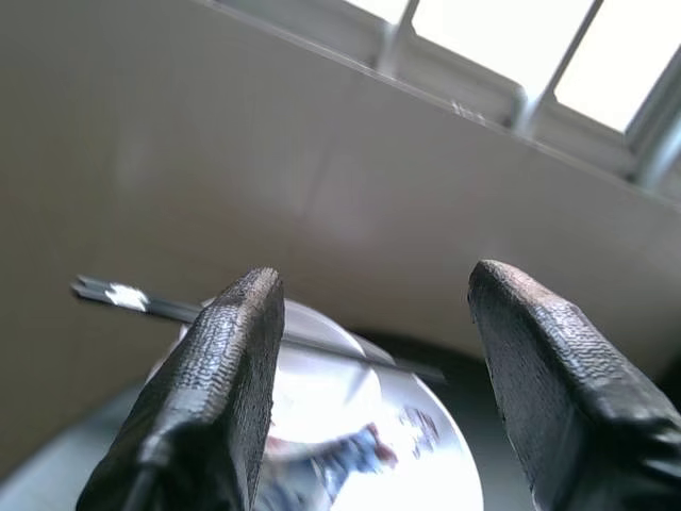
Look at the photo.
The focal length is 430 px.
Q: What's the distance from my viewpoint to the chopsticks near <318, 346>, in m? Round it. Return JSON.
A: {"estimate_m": 0.30}
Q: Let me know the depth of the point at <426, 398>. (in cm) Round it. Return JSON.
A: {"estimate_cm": 34}
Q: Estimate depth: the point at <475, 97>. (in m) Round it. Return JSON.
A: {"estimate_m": 0.50}
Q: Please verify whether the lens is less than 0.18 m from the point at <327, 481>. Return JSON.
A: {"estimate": false}
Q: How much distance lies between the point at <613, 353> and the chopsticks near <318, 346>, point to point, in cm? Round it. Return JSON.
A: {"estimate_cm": 25}
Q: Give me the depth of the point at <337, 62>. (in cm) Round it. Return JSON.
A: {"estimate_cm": 39}
